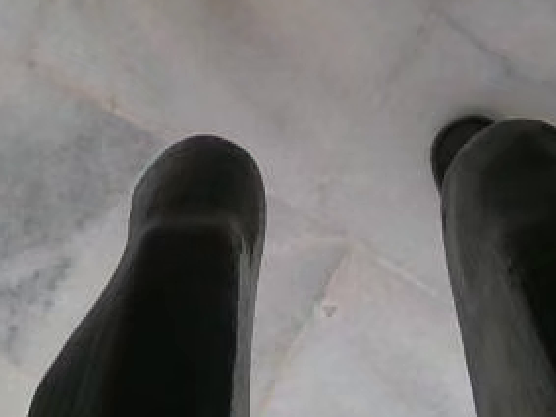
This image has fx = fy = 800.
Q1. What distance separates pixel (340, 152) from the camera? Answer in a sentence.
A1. Pixel (340, 152) has a depth from the camera of 58.4 centimeters.

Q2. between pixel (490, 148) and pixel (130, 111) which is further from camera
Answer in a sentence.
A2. Depth comparison of pixel (490, 148) and pixel (130, 111): the farther is pixel (130, 111).

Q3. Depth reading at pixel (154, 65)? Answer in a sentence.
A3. The depth at pixel (154, 65) is 59.2 centimeters.

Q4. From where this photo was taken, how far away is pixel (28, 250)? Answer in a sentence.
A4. The depth at pixel (28, 250) is 64.9 centimeters.

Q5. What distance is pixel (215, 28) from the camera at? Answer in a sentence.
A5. In camera coordinates, pixel (215, 28) has a depth of 57.8 centimeters.

